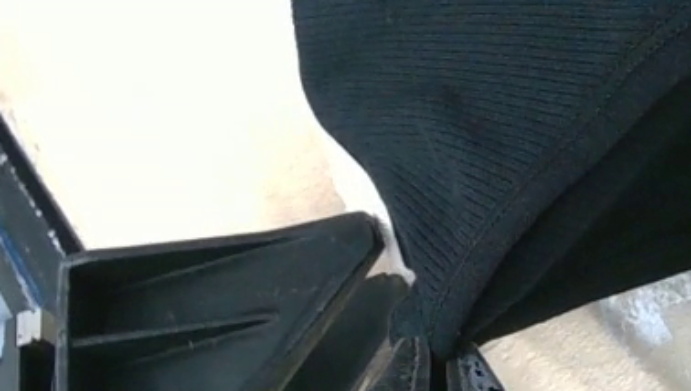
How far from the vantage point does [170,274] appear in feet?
0.725

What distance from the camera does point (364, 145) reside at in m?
0.180

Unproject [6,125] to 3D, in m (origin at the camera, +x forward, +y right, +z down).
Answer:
(0.528, -0.210, -0.045)

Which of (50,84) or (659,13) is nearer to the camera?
(659,13)

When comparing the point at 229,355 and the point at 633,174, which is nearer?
the point at 633,174

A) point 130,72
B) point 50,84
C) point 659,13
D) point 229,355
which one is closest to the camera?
point 659,13

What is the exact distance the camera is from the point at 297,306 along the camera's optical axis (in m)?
0.211

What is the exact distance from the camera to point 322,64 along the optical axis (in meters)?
0.190

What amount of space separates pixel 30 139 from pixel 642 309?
409 millimetres

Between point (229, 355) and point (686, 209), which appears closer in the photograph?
point (686, 209)

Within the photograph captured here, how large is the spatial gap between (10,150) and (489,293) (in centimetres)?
45.4

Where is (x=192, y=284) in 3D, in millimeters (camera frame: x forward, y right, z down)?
(220, -40, 23)

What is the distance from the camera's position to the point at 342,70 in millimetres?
186

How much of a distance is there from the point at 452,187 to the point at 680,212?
0.147 feet

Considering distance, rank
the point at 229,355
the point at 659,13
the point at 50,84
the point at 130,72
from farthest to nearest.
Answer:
the point at 50,84
the point at 130,72
the point at 229,355
the point at 659,13

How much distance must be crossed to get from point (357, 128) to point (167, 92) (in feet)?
0.626

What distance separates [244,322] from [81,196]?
274 millimetres

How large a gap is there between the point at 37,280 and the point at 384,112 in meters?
0.417

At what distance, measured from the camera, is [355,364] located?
0.244 m

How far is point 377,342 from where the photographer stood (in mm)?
247

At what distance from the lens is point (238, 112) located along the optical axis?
314mm

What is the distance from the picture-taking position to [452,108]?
15.8 centimetres

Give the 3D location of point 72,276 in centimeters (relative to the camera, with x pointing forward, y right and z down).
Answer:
(21.2, -6.8, 2.0)
